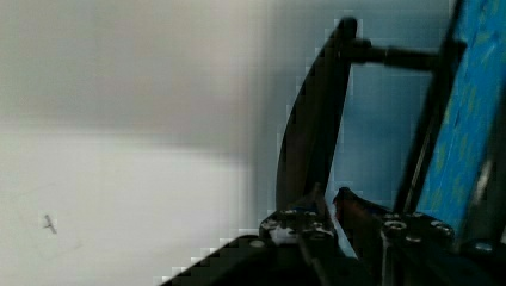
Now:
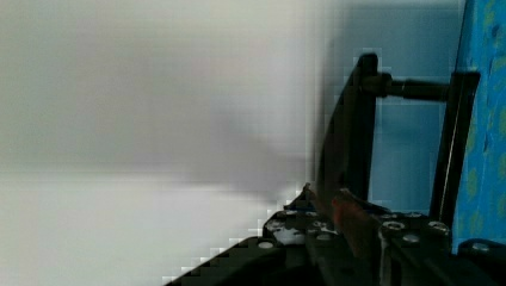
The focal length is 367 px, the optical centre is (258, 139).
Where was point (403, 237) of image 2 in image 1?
on the gripper
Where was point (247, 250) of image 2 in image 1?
on the gripper
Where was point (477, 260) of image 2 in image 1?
on the gripper
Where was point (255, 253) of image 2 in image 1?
on the gripper
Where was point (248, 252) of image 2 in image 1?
on the gripper
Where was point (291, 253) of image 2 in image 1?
on the gripper
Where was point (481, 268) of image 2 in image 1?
on the gripper
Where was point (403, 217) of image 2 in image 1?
on the gripper
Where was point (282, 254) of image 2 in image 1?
on the gripper
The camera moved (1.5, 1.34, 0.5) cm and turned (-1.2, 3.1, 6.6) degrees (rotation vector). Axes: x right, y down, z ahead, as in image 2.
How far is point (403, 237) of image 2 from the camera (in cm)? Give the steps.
Match in image 1: it moves with the camera, so can't triangulate
Depth by eye ≈ 12.0 cm
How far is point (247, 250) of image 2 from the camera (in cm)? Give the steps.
Match in image 1: it moves with the camera, so can't triangulate
Depth by eye ≈ 10.3 cm
